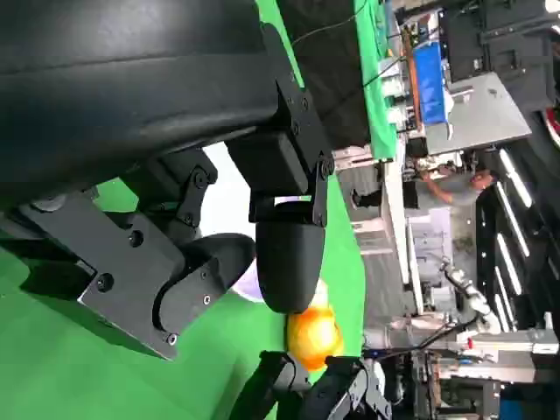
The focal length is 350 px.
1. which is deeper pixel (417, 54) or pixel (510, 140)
Pixel (510, 140).
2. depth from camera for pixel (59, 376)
Around 0.15 m.
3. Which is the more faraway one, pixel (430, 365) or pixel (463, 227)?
Pixel (463, 227).
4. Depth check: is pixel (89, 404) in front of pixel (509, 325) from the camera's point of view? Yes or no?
Yes.
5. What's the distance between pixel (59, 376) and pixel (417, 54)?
Around 1.20 m.
